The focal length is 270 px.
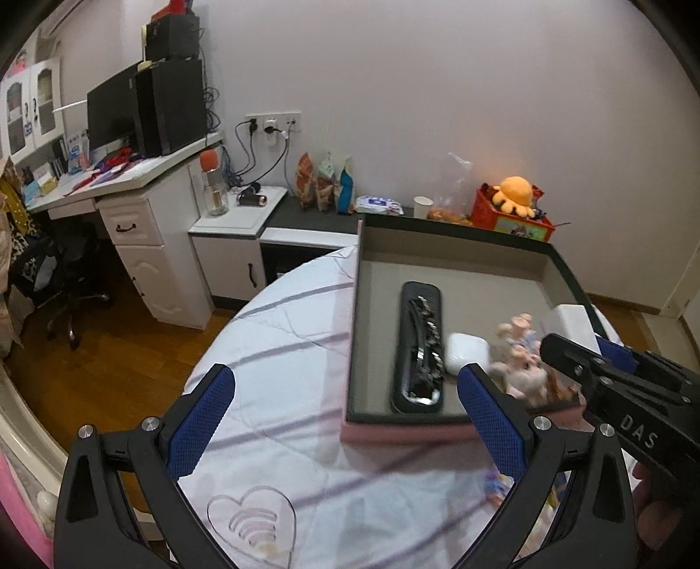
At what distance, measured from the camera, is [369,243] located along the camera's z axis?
1.067 feet

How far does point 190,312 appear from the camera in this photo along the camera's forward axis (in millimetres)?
1010

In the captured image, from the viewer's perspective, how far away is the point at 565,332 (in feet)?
0.391

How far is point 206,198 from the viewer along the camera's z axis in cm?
91.4

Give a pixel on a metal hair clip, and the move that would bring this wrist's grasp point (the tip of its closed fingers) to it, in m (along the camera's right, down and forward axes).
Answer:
(421, 345), offset (0.065, 0.013, 0.085)

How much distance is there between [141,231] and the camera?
719 mm

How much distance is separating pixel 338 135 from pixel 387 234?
85.3 centimetres

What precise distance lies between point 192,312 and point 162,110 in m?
0.817

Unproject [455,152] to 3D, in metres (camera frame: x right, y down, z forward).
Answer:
(0.457, -0.555, 0.934)

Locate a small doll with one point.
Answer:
[523,358]

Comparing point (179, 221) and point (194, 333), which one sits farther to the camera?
point (194, 333)

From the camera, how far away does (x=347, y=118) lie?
914 millimetres

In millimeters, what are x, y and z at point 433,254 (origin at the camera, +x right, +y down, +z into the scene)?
(115, -43, 330)

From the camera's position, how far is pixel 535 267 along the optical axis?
0.320 m

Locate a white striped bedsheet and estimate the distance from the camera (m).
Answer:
(280, 332), 0.249 m

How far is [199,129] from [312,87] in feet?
1.589

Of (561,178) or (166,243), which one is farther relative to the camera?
(561,178)

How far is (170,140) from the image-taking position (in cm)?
70.9

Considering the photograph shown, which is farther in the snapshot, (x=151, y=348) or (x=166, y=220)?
(x=151, y=348)
